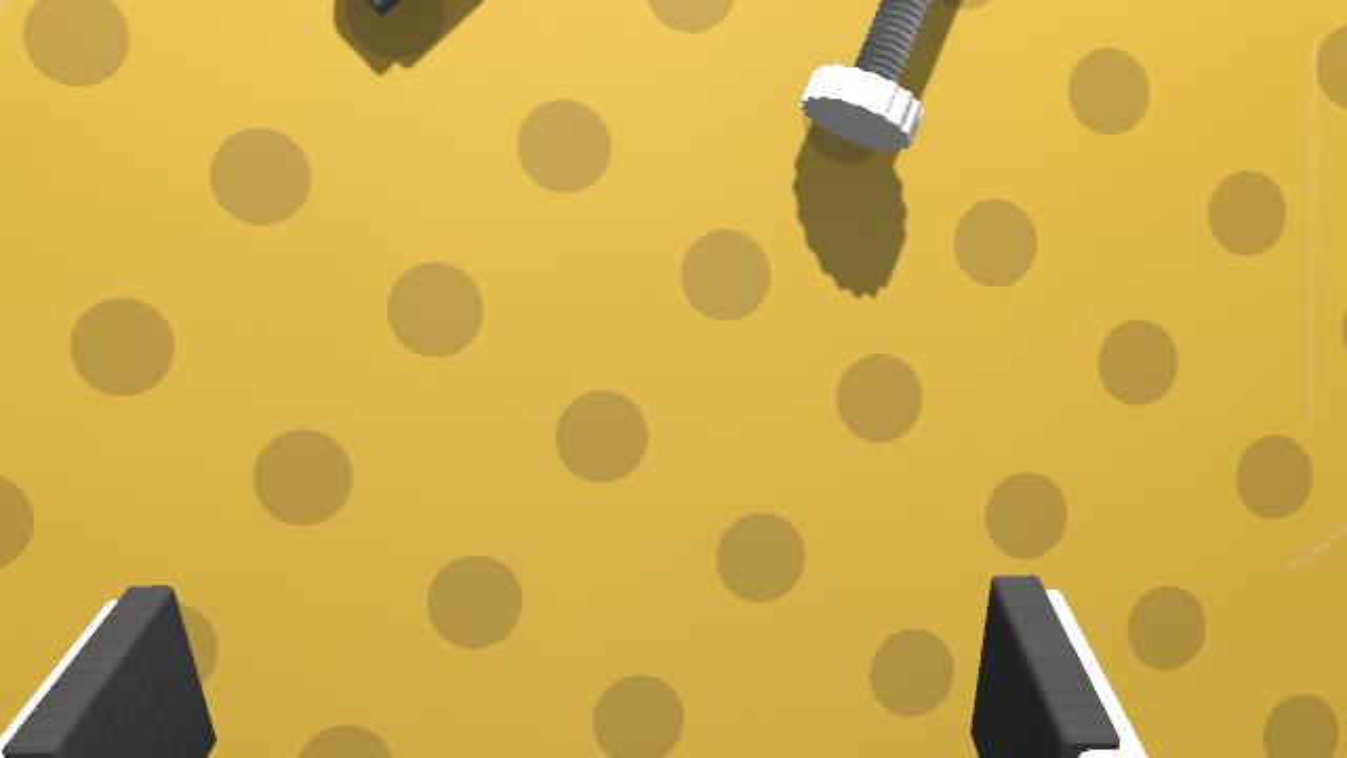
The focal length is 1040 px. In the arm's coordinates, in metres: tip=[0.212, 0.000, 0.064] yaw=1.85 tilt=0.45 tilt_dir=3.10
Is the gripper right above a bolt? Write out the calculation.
Bolt: pixel (870, 89)
Spot straight below the gripper: (565, 544)
Gap right in the picture ≈ 0.059 m
Gap up in the picture ≈ 0.089 m
Picture right, in the arm's axes = (cos(yaw), sin(yaw)) = (cos(1.85), sin(1.85)) = (-0.276, 0.961)
Picture up, in the arm's axes = (-sin(yaw), cos(yaw)) = (-0.961, -0.276)
Move = gap right × picture right + gap up × picture up = 0.059 × (-0.276, 0.961) + 0.089 × (-0.961, -0.276) = (-0.102, 0.032) m
Goal = tip + move = (0.212, 0.000) + (-0.102, 0.032) = (0.110, 0.032) m
Length of the move = √((-0.102)² + 0.032²) = 0.107 m
Lined up (within 0.02 m)? 0.107 ≥ 0.02, so no
